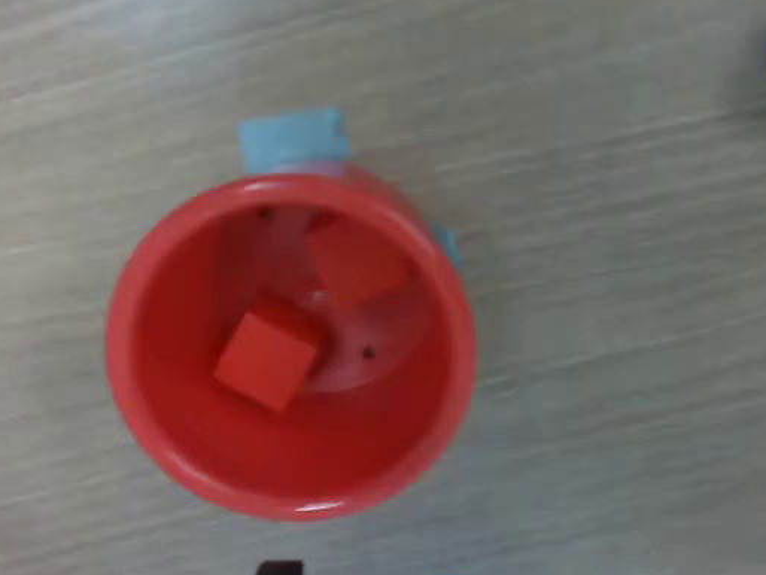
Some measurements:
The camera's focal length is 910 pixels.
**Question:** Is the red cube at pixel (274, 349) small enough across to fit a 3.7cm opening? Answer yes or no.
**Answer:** Yes.

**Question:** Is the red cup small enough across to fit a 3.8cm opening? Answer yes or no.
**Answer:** No.

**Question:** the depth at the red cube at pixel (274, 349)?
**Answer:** Estimated at 27.7cm.

